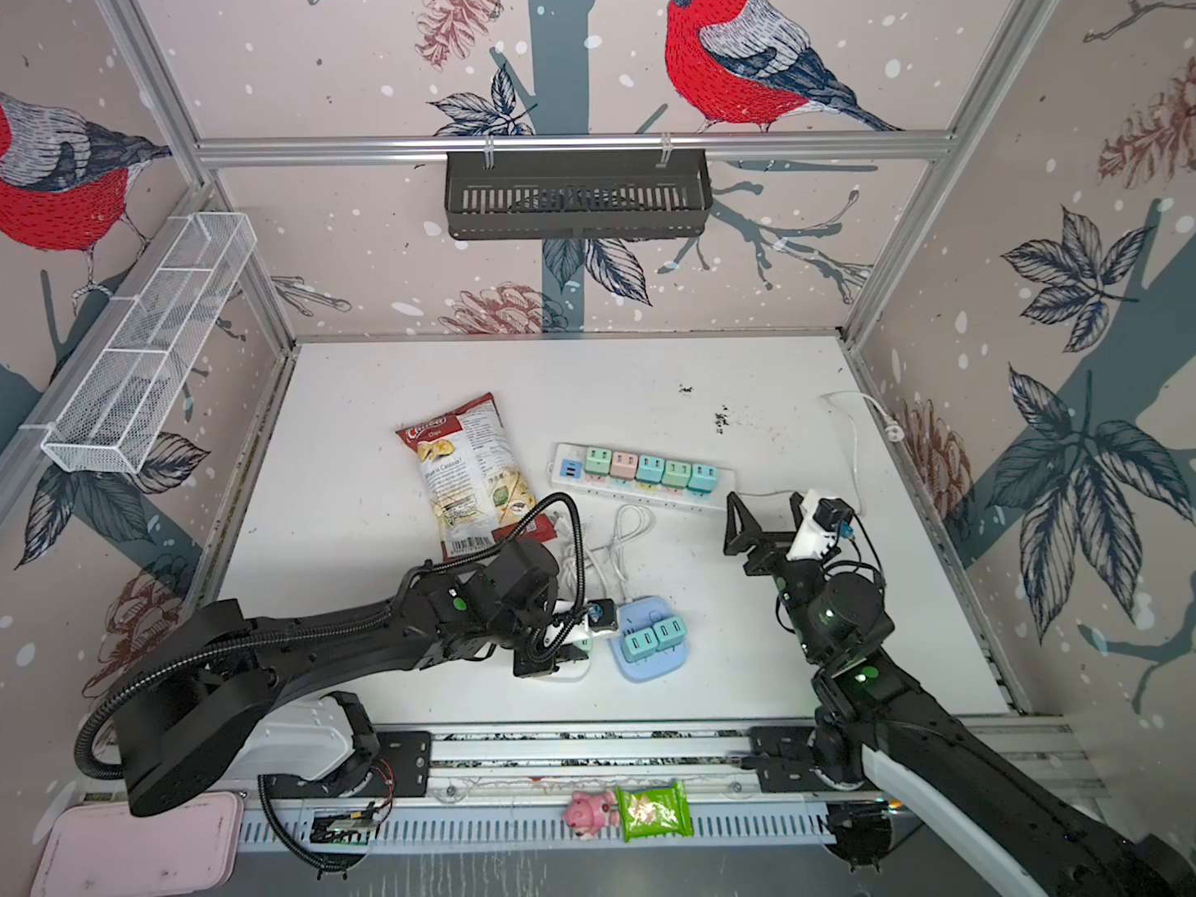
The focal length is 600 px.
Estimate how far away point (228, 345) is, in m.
1.096
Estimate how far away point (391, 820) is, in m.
0.718
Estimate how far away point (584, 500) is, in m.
0.984
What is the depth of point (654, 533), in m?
0.958
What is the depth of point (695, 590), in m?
0.895
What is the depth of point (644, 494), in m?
0.969
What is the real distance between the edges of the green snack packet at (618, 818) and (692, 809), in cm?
9.0
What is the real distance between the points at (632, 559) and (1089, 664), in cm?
57.4
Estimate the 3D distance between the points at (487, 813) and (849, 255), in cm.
108.3
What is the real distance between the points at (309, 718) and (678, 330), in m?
0.966
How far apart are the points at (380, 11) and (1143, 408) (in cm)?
104.1
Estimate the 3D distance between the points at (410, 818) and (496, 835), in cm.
10.5
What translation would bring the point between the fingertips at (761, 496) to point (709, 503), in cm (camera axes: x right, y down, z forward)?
-2.7, 3.8, 14.9
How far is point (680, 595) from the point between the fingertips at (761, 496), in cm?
20.4
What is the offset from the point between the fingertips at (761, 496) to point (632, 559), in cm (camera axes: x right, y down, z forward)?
-15.5, 11.9, 12.1
